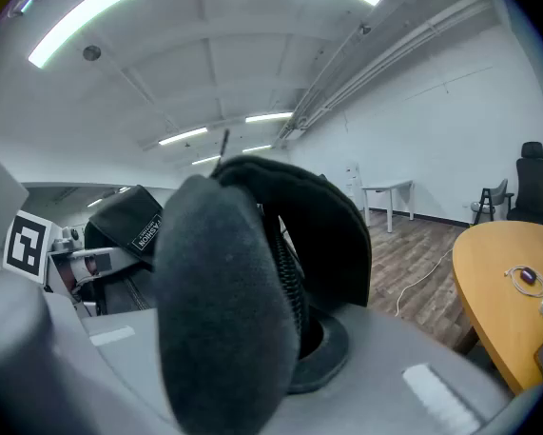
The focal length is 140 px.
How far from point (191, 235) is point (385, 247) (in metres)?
2.290

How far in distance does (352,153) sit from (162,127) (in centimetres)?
529.5

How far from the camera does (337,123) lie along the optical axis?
3402 millimetres

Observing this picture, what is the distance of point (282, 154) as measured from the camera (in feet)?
21.020

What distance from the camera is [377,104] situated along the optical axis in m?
2.111

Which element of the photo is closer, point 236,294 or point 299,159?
point 236,294

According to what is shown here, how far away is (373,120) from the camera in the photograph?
2.367 meters

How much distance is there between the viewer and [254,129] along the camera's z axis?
503.7 centimetres

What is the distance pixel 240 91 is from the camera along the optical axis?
2773 mm

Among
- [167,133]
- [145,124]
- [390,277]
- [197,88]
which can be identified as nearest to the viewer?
[390,277]

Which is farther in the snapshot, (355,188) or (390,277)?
(355,188)

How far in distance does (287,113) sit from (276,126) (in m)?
2.197

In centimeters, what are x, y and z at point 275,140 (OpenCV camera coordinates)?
(18.1, -322.4, 557.8)

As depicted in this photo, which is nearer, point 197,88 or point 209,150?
point 197,88

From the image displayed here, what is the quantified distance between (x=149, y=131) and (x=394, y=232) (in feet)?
20.324

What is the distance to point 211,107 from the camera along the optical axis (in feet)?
10.094

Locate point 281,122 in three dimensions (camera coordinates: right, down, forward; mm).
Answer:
(392, -3610, 4858)

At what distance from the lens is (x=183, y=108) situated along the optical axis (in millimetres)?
2724

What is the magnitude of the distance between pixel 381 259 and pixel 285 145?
631.0 centimetres

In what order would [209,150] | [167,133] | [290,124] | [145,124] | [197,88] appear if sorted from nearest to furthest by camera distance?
[197,88] → [145,124] → [167,133] → [290,124] → [209,150]

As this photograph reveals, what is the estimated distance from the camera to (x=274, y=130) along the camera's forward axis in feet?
18.018

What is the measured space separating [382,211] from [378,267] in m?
2.232

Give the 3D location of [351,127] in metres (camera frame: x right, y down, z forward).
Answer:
(2.033, -2.247, 3.011)
